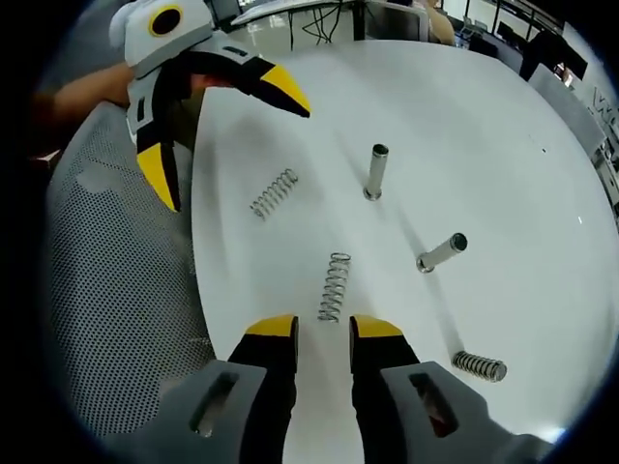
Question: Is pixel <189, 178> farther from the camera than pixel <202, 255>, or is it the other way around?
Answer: For pixel <189, 178> versus pixel <202, 255>, the deeper object is pixel <189, 178>.

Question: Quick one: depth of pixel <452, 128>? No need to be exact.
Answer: Pixel <452, 128> lies at roughly 0.21 m from the camera.

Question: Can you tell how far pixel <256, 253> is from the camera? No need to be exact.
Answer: Seen from the camera, pixel <256, 253> lies at a depth of 0.17 m.

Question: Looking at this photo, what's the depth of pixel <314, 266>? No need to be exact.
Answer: Pixel <314, 266> has a depth from the camera of 0.16 m.

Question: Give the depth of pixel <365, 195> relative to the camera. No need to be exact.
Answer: In camera coordinates, pixel <365, 195> has a depth of 0.18 m.

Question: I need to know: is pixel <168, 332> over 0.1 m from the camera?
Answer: Yep.

